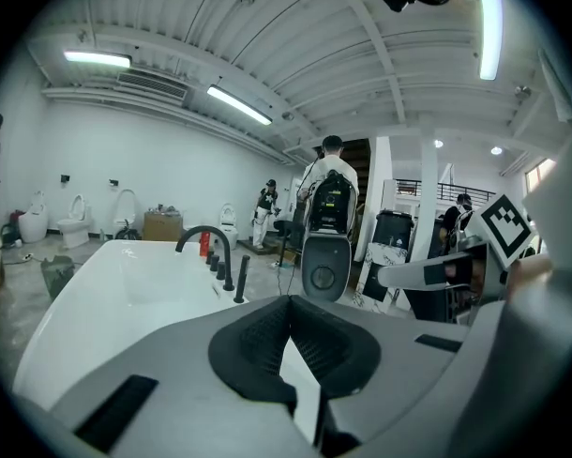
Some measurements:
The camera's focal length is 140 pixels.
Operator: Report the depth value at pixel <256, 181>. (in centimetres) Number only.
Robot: 515.3
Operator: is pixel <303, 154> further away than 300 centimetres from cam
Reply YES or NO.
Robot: YES
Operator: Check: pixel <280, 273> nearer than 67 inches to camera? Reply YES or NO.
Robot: NO
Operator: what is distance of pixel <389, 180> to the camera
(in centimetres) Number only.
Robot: 391.2
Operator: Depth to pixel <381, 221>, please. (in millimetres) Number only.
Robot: 2931
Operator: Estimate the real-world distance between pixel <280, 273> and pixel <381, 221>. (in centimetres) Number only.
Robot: 265.2
